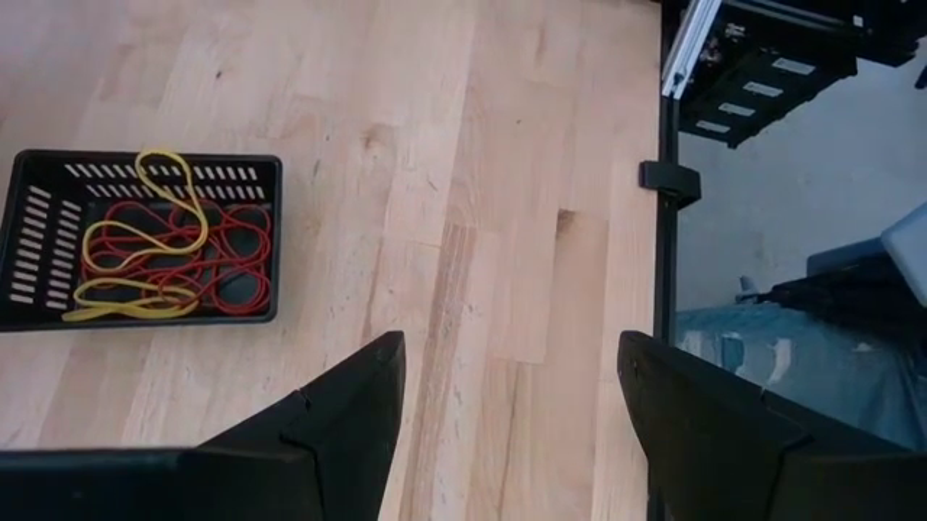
1. The black basket located at (68, 185) left of the gripper? (Y/N)
Y.
2. Would a move to the left bring the gripper in line with the yellow elastic located at (160, 306)? (Y/N)
Y.
3. Estimate depth: the yellow elastic located at (160, 306). I need it in inches.
12.7 inches.
4. If we only count the gripper's forward direction, how far is the black basket located at (68, 185) from the fingertips (inches)?
8.3 inches.
